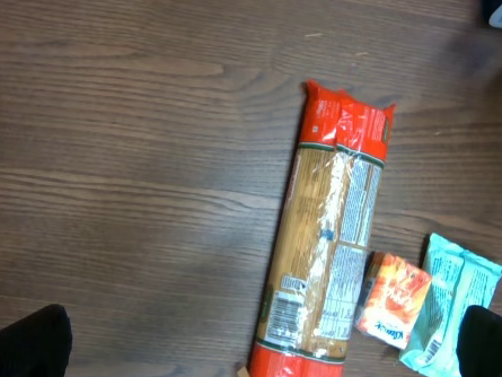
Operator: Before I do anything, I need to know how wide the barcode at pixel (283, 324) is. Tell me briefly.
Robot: It measures about 24 mm.
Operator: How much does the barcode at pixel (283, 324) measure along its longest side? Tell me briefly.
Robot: Roughly 41 mm.
